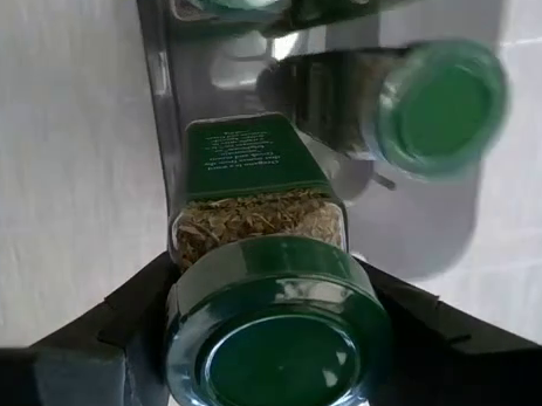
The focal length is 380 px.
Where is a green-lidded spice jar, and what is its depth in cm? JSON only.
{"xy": [280, 325], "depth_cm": 6.9}
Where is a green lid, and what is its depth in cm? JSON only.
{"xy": [444, 96], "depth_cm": 12.7}
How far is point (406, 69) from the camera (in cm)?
12.2
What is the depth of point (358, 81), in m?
0.138
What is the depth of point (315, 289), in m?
0.067
